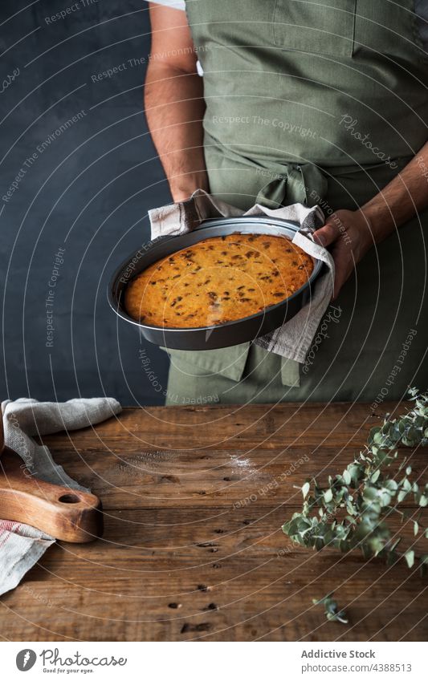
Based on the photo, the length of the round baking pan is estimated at 0.26 m.
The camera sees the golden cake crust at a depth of 1.37 m.
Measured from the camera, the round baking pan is 1.22 m away.
